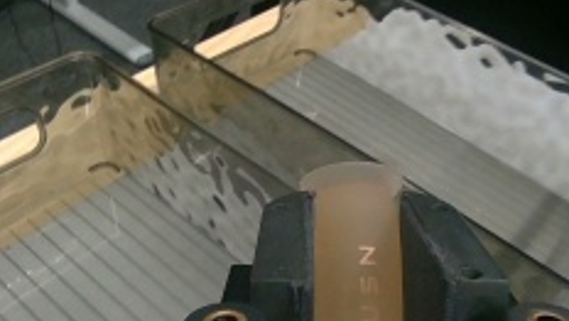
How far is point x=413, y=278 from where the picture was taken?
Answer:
8.7 centimetres from the camera.
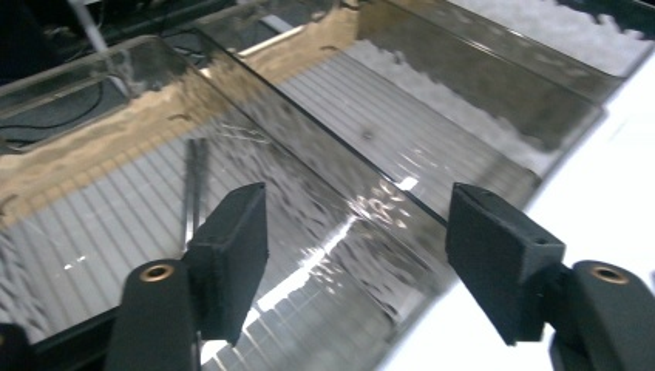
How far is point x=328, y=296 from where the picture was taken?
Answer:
21.4 centimetres from the camera.
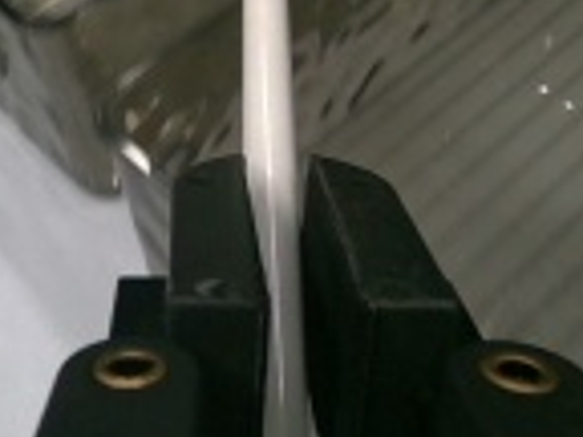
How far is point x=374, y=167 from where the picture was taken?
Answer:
26.4 centimetres from the camera.
